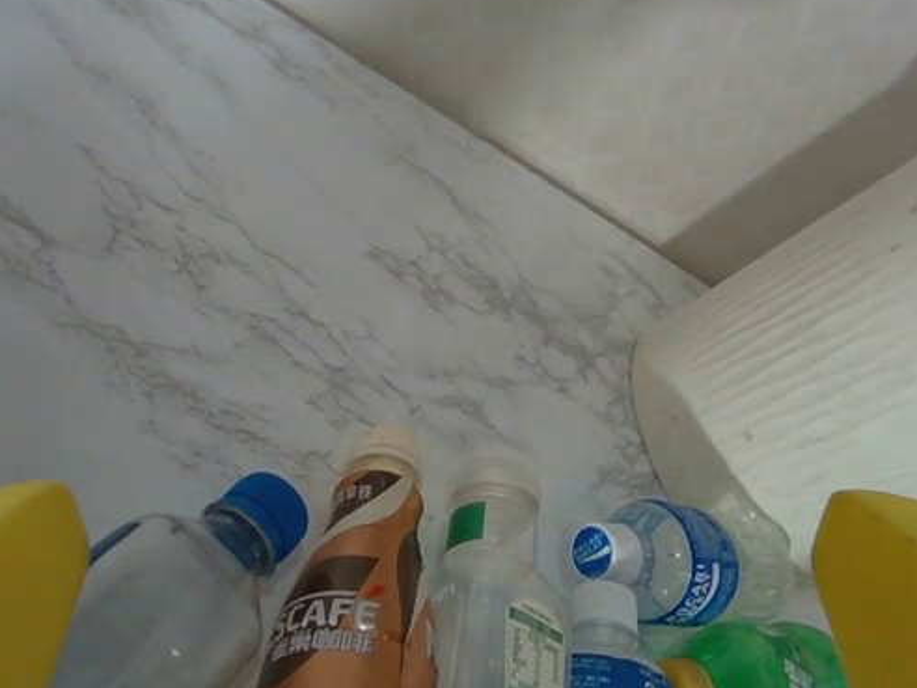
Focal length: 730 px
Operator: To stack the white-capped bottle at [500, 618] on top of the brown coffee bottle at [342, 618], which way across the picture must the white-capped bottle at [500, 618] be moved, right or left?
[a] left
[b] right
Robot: [a]
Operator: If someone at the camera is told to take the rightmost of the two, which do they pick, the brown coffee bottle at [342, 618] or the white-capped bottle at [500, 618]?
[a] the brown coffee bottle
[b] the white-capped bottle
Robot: [b]
